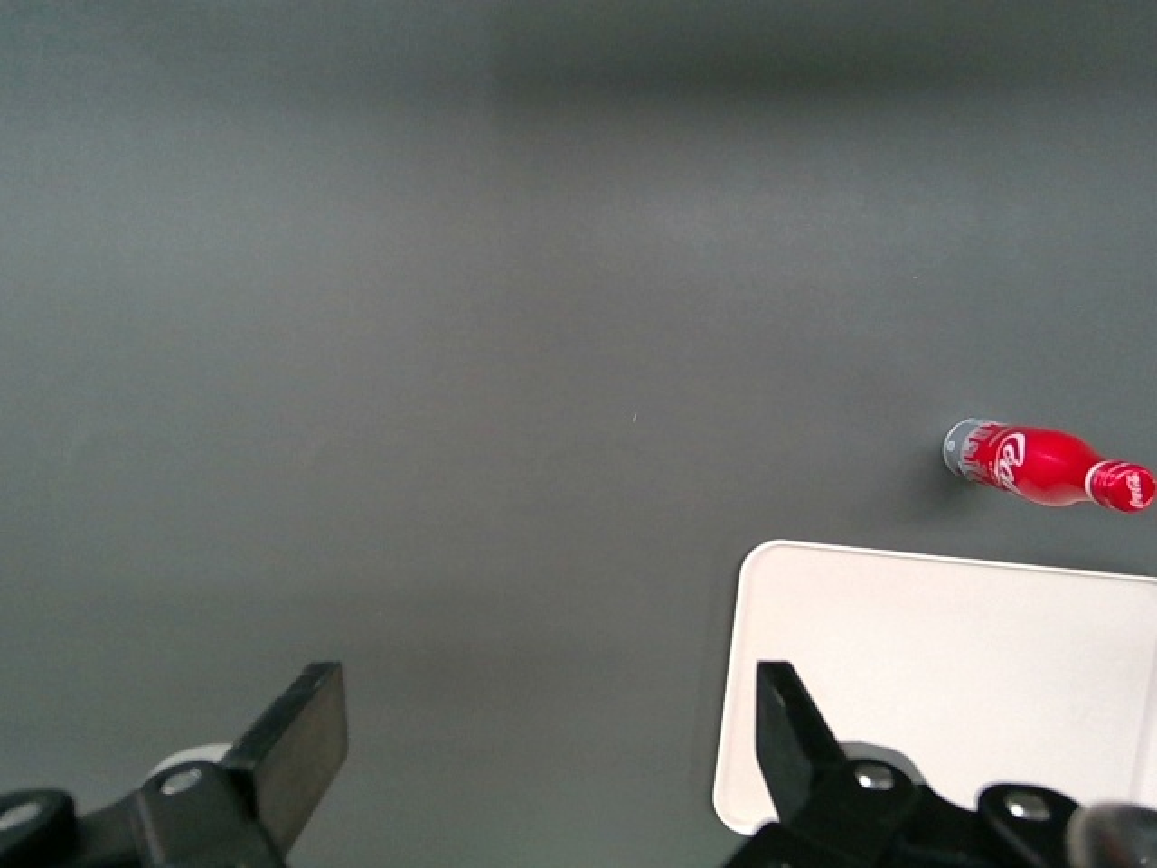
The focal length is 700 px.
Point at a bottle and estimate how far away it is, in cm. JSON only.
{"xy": [1051, 469], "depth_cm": 44.0}
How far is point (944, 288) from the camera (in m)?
0.555
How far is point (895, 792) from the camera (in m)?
0.091
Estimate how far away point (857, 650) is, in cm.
58.4
